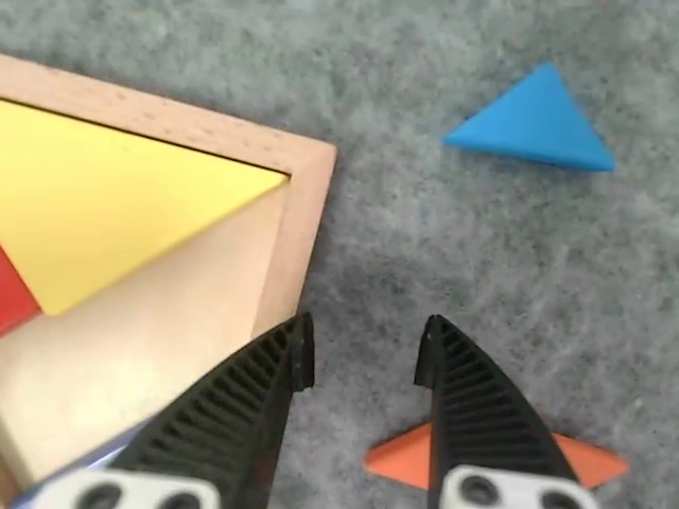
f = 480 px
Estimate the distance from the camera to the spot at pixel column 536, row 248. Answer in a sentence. Along the camera's viewing axis, the spot at pixel column 536, row 248 is 0.14 m out.
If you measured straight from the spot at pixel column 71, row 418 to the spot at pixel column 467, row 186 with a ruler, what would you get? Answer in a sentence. The real-world distance between the spot at pixel column 71, row 418 and the spot at pixel column 467, row 186 is approximately 0.13 m.
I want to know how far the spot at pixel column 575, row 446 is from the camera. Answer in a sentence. The depth at the spot at pixel column 575, row 446 is 0.14 m.
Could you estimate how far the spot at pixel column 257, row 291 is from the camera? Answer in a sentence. Looking through the camera, the spot at pixel column 257, row 291 is about 0.13 m away.
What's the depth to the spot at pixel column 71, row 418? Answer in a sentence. The spot at pixel column 71, row 418 appears at a camera distance of 0.13 m.
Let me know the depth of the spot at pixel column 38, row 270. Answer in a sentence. Measured from the camera, the spot at pixel column 38, row 270 is 0.12 m away.
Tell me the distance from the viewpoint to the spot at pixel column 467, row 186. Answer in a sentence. The spot at pixel column 467, row 186 has a depth from the camera of 0.14 m.
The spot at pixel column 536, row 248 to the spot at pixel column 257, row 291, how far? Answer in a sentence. The spot at pixel column 536, row 248 and the spot at pixel column 257, row 291 sit about 0.08 m from each other.
